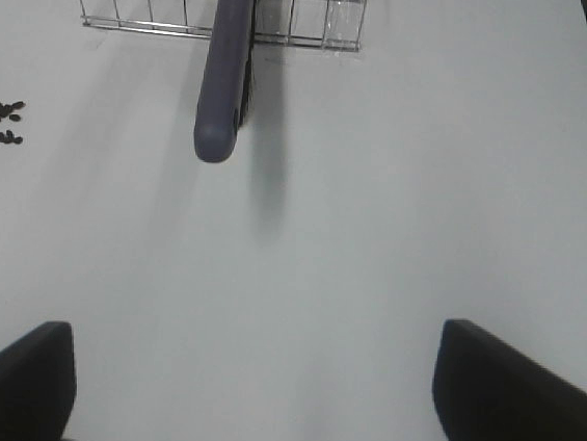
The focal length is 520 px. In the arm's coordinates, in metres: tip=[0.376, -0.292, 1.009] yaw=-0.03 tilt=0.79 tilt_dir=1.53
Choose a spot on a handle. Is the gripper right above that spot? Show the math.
Handle: at (218, 107)
Spot straight below the gripper: (240, 425)
Error right in the image ≈ -0.019 m
Error up in the image ≈ 0.186 m
Image right, in the arm's axes = (cos(yaw), sin(yaw)) = (cos(-0.03), sin(-0.03)) = (1.000, -0.030)
Image up, in the arm's axes = (-sin(yaw), cos(yaw)) = (0.030, 1.000)
Move = error right * image right + error up * image up = -0.019 * (1.000, -0.030) + 0.186 * (0.030, 1.000) = (-0.013, 0.187) m
New position = tip + move = (0.376, -0.292) + (-0.013, 0.187) = (0.363, -0.105) m
Length of the move = sqrt((-0.013)^2 + 0.187^2) = 0.187 m
Lined up (within 0.02 m)? 0.187 >= 0.02, so no
